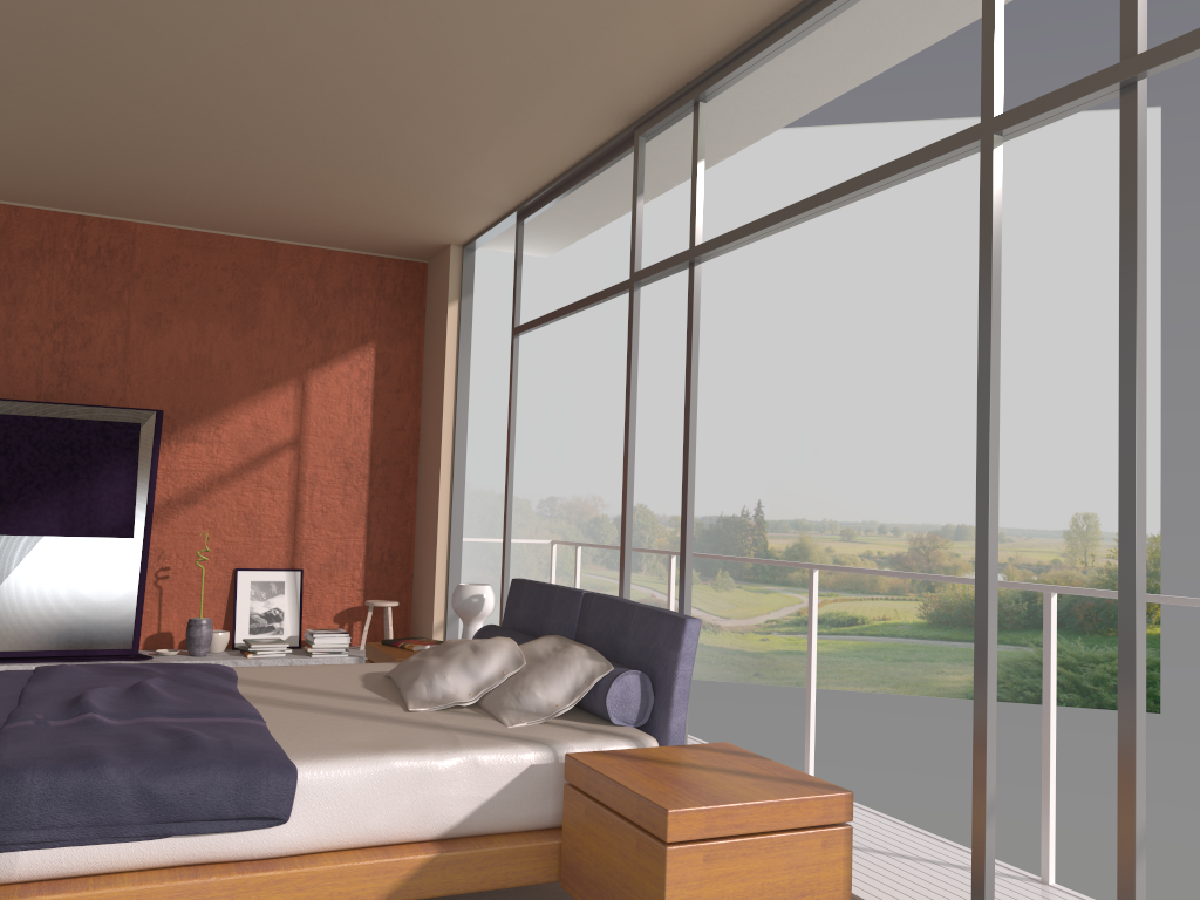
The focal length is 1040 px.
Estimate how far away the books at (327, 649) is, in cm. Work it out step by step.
Edges: (306, 650), (348, 649)
Actual span ≈ 28.6 cm
Span in the image = √((348 - 306)² + (650 - 649)²) = 42 px
Distance = focal length × actual span / span in the image = 1040 × 28.6 / 42 = 708.2 cm
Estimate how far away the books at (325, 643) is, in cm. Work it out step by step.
Edges: (306, 646), (350, 642)
Actual span ≈ 29.7 cm
Span in the image = √((350 - 306)² + (646 - 642)²) = 44 px
Distance = focal length × actual span / span in the image = 1040 × 29.7 / 44 = 702.0 cm
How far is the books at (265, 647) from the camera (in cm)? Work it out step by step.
Edges: (246, 648), (287, 648)
Actual span ≈ 27.6 cm
Span in the image = 287 - 246 = 41 px
Distance = focal length × actual span / span in the image = 1040 × 27.6 / 41 = 700.1 cm
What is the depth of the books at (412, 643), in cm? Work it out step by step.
Edges: (381, 642), (443, 642)
Actual span ≈ 32.3 cm
Span in the image = 443 - 381 = 62 px
Distance = focal length × actual span / span in the image = 1040 × 32.3 / 62 = 541.8 cm
